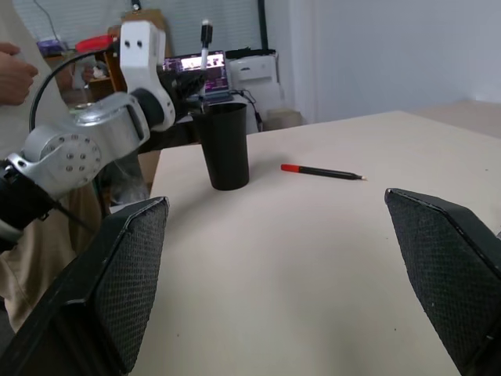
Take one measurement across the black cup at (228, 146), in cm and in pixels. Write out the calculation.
Real size ≈ 6.2 cm
Opposite edges: (203, 147), (246, 146)
Size in the image = sqrt((246 - 203)^2 + (147 - 146)^2) = 43 px
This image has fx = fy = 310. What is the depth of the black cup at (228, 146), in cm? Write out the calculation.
Distance = focal length * real size / size in the image = 310 * 6.2 / 43 = 44.7 cm
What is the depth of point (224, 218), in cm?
38.2
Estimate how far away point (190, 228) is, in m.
0.370
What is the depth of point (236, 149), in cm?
43.9
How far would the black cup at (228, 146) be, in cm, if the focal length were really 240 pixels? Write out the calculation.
Distance = focal length * real size / size in the image = 240 * 6.2 / 43 = 34.6 cm
